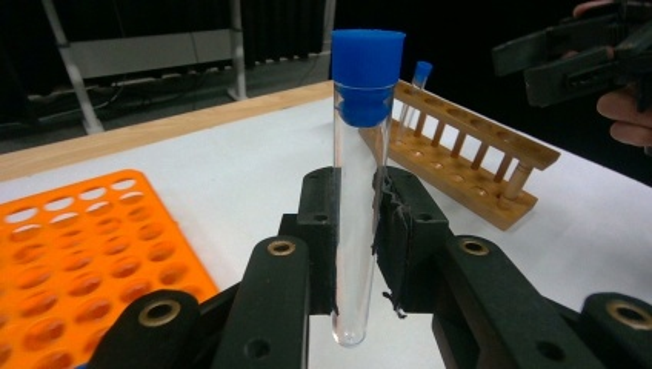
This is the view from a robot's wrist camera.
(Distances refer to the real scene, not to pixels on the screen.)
Measured point to point, the spot at 592,283 and the spot at 509,148 are 0.14m apart.
Measured point to point, the spot at 5,172 and the spot at 529,154 are 0.55m apart.
Measured point to point, the spot at 9,183 and the spot at 223,205 are 0.21m apart.
